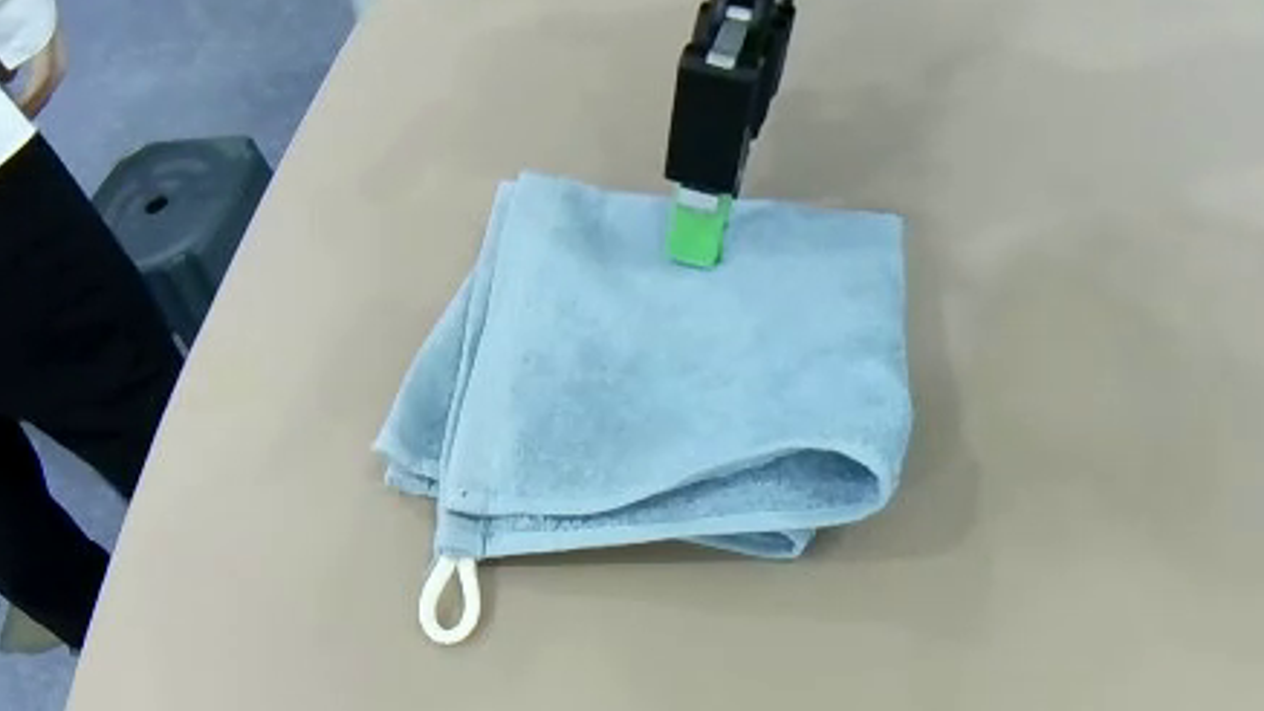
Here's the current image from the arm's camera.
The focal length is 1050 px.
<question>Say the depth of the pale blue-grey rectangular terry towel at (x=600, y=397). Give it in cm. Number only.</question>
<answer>40.0</answer>
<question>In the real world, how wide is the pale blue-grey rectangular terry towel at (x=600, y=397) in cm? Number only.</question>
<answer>19.7</answer>
